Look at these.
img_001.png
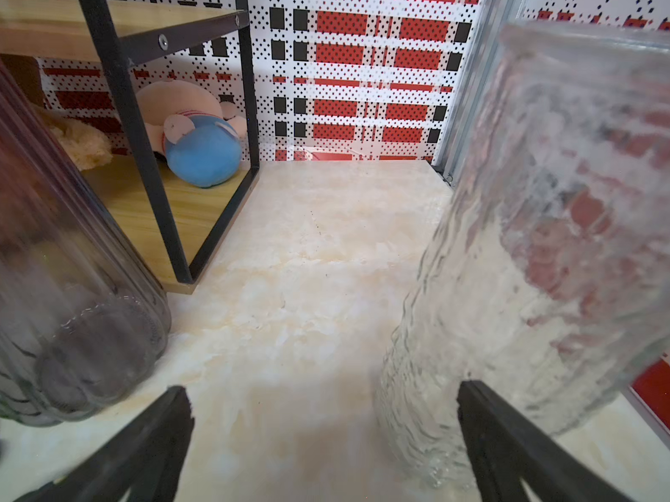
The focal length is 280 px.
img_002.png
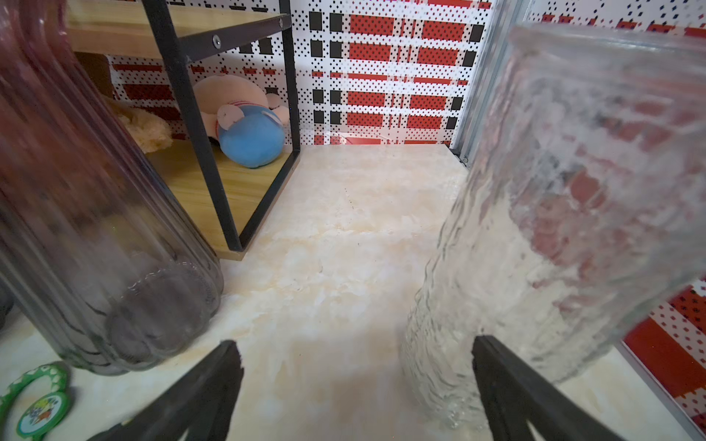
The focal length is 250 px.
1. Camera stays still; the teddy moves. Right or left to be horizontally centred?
right
